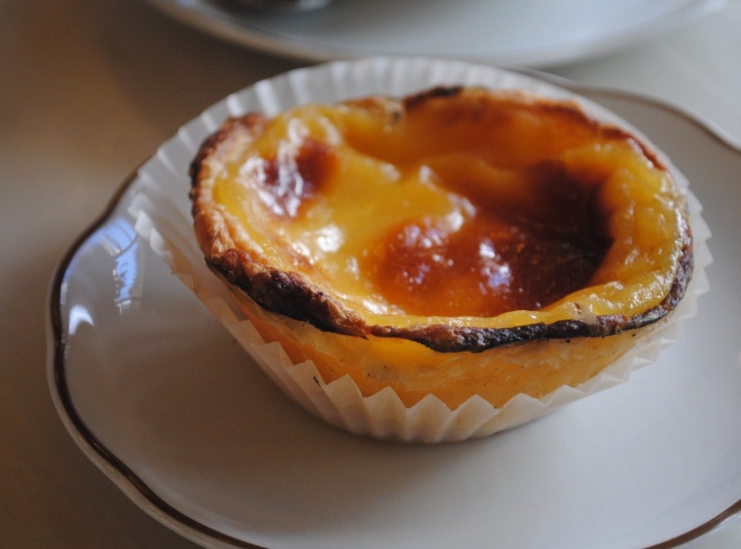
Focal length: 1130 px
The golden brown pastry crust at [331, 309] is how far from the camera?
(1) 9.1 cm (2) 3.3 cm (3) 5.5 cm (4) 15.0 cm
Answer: (4)
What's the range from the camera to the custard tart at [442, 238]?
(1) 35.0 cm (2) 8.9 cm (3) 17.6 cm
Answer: (3)
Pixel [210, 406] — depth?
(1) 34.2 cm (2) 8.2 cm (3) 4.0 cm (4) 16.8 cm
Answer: (4)
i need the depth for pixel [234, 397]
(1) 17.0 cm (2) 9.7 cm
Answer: (1)
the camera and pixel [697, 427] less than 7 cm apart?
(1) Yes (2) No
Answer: (2)
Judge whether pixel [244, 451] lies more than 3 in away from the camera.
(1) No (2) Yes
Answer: (2)
